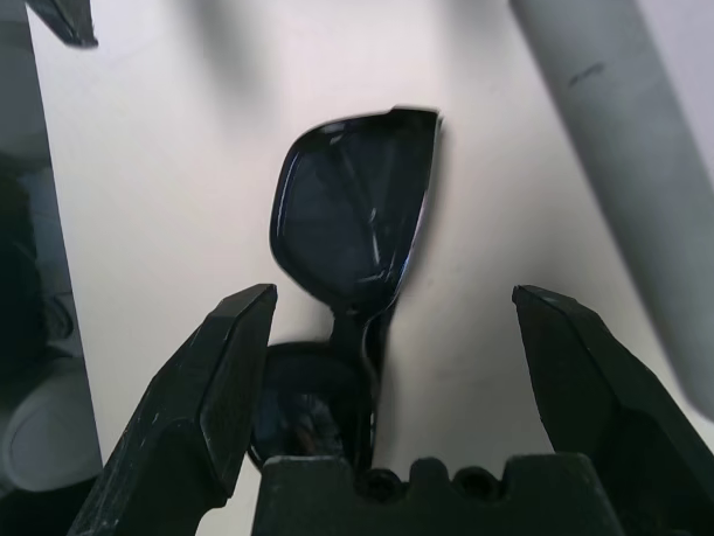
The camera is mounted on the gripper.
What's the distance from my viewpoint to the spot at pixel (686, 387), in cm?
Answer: approx. 16.2 cm
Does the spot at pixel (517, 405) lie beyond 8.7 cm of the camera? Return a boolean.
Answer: true
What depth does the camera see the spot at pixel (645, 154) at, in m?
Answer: approx. 0.138 m
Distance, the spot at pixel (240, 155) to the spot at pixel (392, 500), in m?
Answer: approx. 0.127 m
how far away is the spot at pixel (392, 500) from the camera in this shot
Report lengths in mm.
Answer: approx. 60 mm
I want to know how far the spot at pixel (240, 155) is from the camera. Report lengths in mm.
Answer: approx. 157 mm
